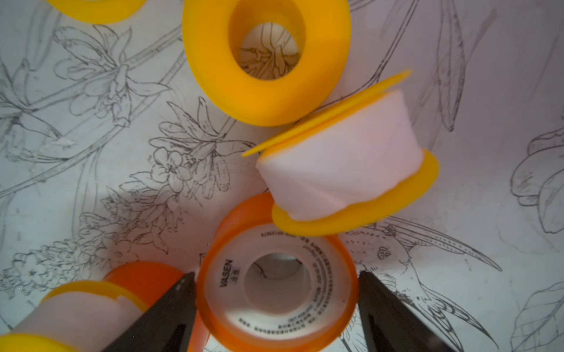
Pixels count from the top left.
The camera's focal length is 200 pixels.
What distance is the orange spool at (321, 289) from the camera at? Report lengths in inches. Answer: 3.4
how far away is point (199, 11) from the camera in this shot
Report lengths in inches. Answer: 2.6
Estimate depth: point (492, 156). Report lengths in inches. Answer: 4.0
